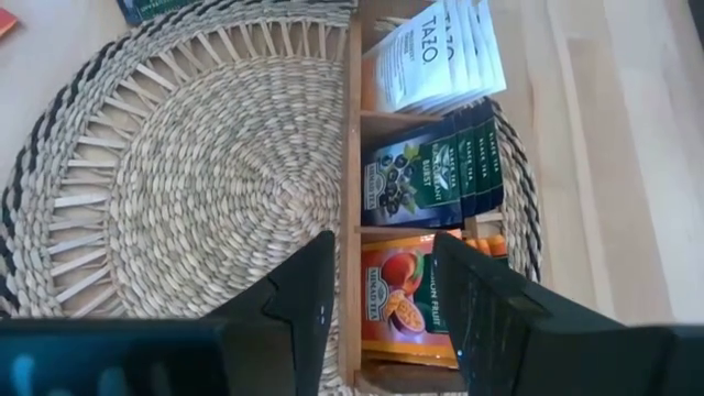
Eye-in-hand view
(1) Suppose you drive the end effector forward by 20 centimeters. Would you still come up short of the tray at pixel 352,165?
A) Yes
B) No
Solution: B) No
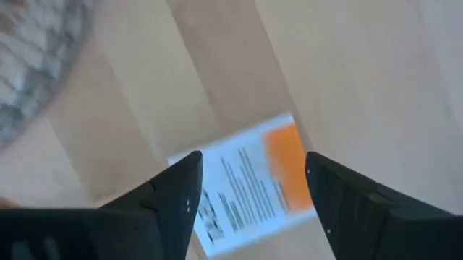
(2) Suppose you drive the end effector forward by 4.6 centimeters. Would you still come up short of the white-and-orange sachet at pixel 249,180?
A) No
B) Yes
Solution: A) No
